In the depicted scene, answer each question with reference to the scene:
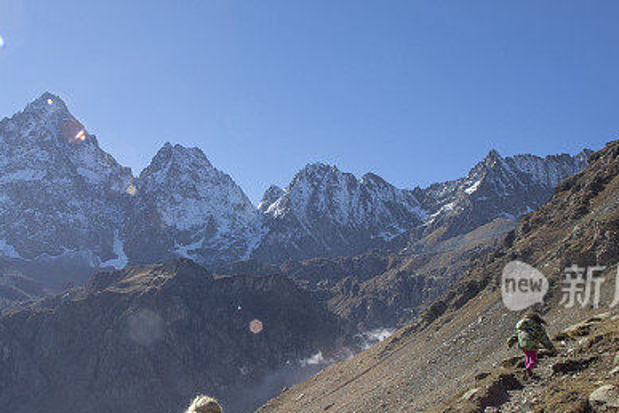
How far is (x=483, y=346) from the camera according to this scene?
57220 mm

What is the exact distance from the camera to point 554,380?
21159 millimetres

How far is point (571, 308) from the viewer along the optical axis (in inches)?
2081

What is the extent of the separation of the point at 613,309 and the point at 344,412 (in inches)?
1252

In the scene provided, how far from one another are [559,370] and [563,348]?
13.8ft

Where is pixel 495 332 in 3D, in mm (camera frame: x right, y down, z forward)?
(18515, 13323, 60682)

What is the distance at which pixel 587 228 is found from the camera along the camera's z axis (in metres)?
72.3

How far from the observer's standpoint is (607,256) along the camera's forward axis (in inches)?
2471

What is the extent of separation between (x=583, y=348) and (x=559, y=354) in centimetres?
100

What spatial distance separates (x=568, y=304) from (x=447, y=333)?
1125 inches

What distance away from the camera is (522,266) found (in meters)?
85.0

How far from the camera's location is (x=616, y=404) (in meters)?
15.2

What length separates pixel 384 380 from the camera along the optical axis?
70.2m

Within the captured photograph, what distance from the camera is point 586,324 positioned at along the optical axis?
96.0ft

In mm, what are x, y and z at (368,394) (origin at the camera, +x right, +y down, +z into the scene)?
(6424, 21636, 63840)

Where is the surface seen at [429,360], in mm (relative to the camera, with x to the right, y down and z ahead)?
(13398, 18193, 66516)
